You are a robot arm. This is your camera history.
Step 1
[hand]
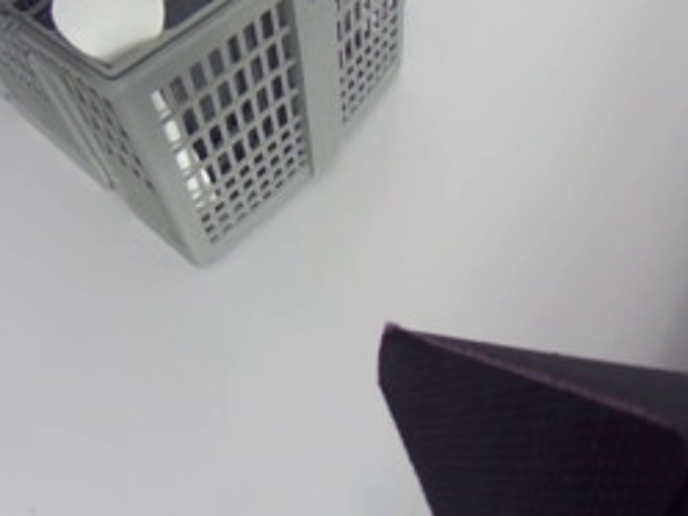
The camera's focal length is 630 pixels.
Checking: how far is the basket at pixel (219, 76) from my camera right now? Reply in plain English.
I'd estimate 0.182 m.
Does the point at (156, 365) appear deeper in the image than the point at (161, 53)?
Yes.
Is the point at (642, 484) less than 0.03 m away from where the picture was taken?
No.
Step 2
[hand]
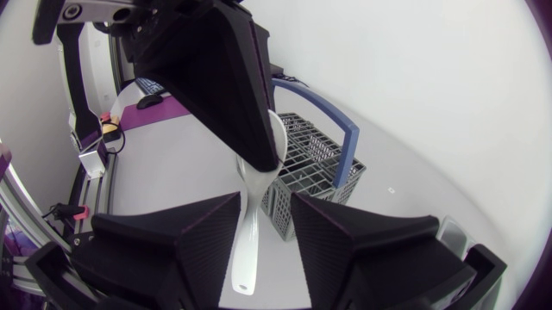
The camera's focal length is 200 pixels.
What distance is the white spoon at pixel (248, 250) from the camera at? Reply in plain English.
That's 0.111 m.
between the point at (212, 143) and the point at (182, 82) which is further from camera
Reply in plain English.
That's the point at (212, 143).
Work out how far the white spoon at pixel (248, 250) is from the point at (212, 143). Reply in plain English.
About 0.448 m, straight-line.
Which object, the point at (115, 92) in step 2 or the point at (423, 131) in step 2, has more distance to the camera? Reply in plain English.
The point at (115, 92) in step 2 sits farther back.
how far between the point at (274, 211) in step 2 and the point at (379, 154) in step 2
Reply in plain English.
Estimated: 0.415 m.
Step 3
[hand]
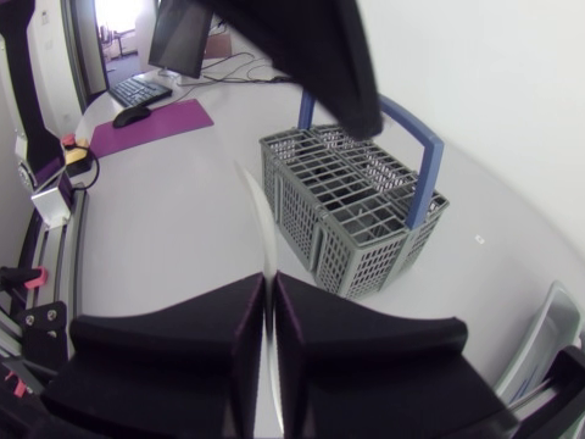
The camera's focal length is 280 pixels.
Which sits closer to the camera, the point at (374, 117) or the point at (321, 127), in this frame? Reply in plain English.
The point at (374, 117), I think.
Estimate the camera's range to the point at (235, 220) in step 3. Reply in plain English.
The camera is 0.420 m from the point at (235, 220) in step 3.
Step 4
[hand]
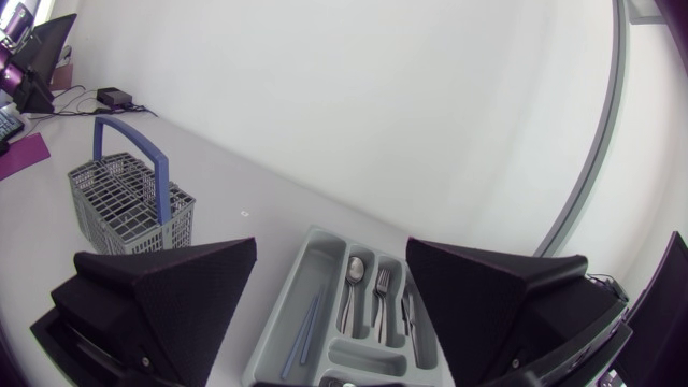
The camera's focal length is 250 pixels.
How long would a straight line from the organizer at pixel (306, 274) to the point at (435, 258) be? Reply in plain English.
Roughly 0.410 m in a straight line.
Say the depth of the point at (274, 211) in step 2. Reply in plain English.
The point at (274, 211) in step 2 sits about 0.308 m away.
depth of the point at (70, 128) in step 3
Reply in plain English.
That's 1.995 m.
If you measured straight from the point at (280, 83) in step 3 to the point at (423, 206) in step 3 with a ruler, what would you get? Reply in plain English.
That's roughly 0.880 m.
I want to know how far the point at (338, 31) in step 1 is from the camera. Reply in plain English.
0.221 m.
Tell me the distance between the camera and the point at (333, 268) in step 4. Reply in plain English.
Depth: 0.485 m.
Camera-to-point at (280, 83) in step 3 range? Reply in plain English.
Close to 0.946 m.
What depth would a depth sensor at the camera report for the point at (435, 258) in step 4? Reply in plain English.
I'd say 0.078 m.
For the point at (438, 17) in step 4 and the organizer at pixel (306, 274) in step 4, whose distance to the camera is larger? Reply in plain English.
The point at (438, 17) in step 4 is more distant.
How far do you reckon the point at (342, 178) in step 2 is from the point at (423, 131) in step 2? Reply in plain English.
Estimated: 0.525 m.
